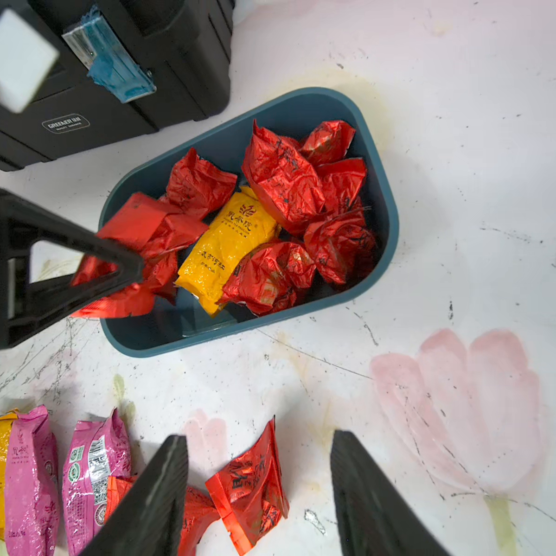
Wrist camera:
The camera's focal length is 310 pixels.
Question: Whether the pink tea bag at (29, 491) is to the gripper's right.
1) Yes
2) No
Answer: 2) No

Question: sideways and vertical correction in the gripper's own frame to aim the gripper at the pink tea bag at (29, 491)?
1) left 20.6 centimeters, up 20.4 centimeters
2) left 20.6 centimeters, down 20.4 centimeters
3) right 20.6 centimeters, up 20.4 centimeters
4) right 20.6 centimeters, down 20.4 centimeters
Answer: 2) left 20.6 centimeters, down 20.4 centimeters

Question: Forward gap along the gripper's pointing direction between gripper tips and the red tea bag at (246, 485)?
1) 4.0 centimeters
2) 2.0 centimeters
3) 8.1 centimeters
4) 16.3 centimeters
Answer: 3) 8.1 centimeters

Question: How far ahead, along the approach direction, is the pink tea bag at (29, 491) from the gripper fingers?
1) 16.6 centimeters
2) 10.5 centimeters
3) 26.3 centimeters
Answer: 2) 10.5 centimeters

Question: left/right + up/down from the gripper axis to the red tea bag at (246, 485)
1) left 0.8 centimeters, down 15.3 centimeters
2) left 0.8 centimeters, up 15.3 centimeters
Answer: 1) left 0.8 centimeters, down 15.3 centimeters

